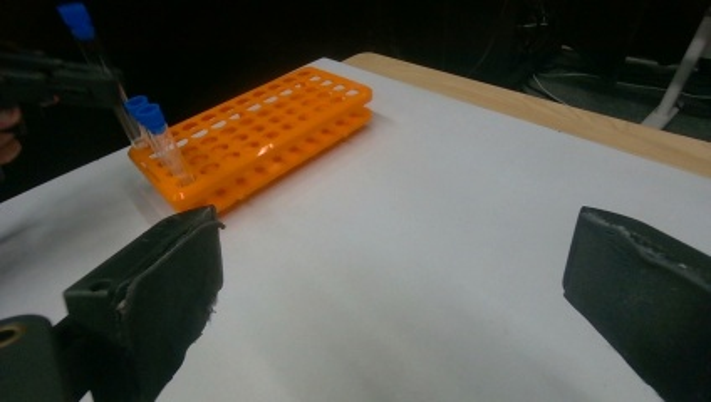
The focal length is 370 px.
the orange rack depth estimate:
36.5 cm
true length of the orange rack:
23.9 cm
